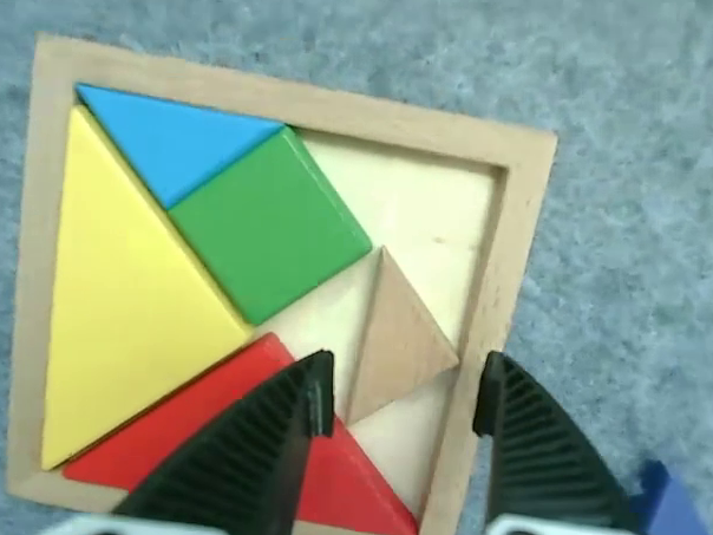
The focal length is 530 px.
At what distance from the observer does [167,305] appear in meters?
0.139

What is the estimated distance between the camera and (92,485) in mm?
150

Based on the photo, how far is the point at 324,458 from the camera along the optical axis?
0.142 metres

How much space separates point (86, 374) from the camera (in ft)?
0.473

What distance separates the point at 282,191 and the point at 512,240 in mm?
59

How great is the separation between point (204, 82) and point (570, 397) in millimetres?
125

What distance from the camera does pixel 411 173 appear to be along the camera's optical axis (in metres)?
0.135

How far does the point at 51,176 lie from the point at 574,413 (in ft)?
0.492

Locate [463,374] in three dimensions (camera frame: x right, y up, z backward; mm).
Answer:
(28, -29, -141)

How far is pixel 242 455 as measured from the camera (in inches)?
3.66

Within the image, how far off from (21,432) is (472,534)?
0.129 meters

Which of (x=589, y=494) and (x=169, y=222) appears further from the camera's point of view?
(x=169, y=222)

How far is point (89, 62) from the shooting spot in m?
0.131

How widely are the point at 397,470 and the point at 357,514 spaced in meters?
0.016

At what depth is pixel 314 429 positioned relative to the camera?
11.7 centimetres

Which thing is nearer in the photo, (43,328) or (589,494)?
(589,494)

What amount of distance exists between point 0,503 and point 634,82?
0.212m

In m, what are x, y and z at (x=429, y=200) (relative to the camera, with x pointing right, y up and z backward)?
(0.019, 0.017, -0.136)

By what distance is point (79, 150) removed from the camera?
0.438 feet

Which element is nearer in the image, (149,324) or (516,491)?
(516,491)

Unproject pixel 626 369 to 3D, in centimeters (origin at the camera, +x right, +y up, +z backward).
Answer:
(7.3, -2.7, -14.2)
